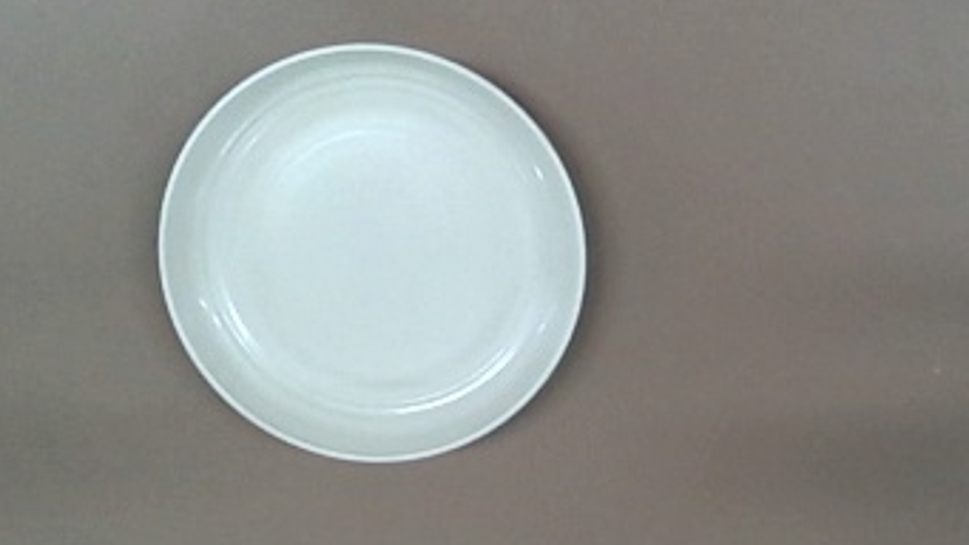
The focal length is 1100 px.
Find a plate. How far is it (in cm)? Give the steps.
Position in the image: (373, 228)
Endpoints: (160, 254), (583, 254)
Span in the image = 583 - 160 = 423 px
Actual span ≈ 19.9 cm
Distance = focal length · actual span / span in the image = 1100 · 19.9 / 423 = 51.7 cm
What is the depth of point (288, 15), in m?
0.515
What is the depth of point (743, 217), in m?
0.535
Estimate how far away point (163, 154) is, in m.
0.529
